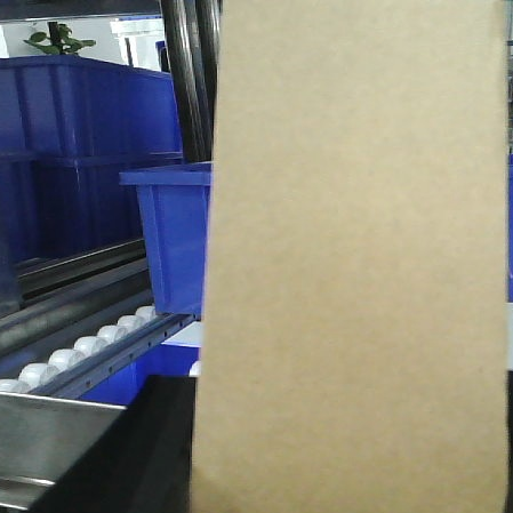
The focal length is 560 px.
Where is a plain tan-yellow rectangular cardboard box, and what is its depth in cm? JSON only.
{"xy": [352, 411], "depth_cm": 8.4}
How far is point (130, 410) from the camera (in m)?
0.089
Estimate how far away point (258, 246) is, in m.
0.084
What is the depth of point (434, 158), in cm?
8.3
